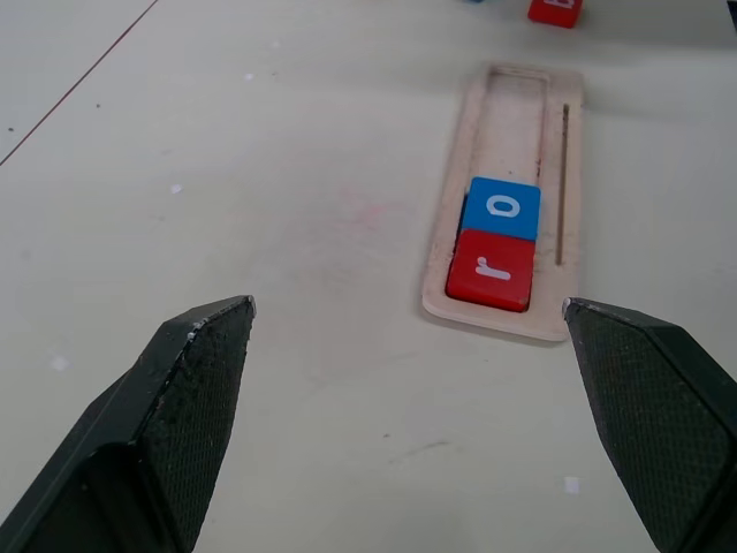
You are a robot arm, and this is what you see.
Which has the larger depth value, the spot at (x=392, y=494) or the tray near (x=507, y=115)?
tray near (x=507, y=115)
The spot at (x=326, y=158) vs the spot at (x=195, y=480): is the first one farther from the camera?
Yes
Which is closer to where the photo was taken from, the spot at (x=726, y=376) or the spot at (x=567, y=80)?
spot at (x=726, y=376)
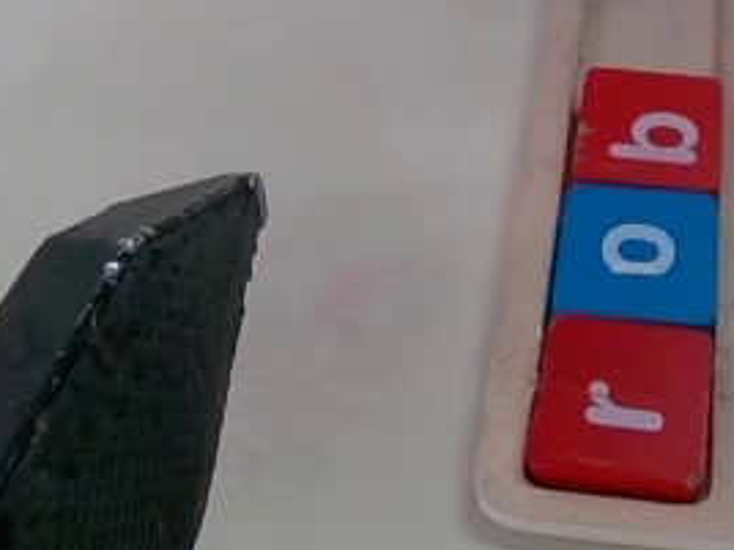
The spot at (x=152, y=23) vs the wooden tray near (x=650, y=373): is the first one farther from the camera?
Yes
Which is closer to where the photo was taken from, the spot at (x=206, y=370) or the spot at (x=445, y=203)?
spot at (x=206, y=370)
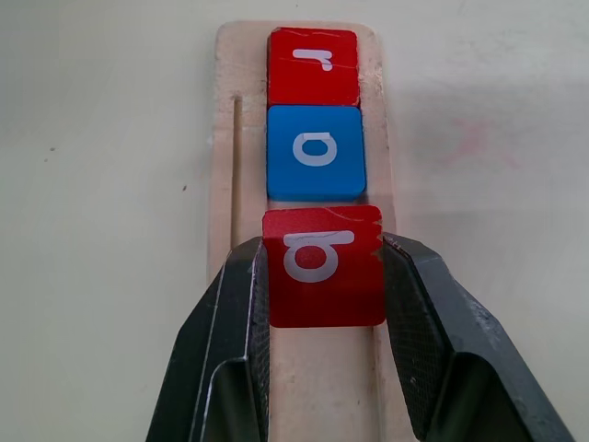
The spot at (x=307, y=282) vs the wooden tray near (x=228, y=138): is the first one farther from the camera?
No
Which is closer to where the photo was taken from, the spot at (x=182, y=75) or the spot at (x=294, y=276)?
spot at (x=294, y=276)
